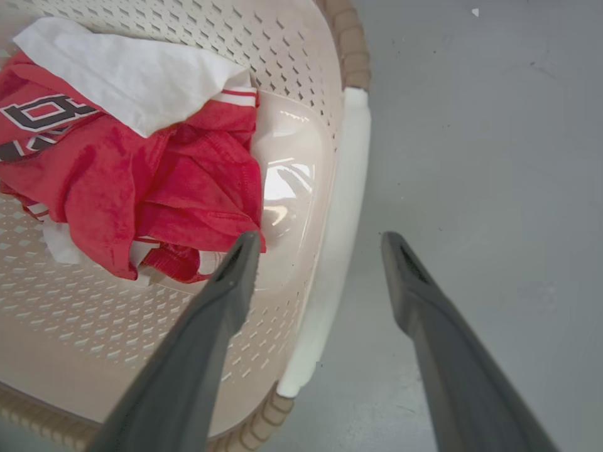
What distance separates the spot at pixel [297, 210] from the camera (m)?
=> about 0.278 metres
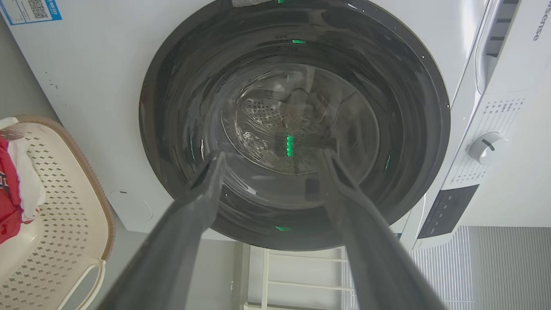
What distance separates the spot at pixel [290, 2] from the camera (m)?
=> about 0.279 metres
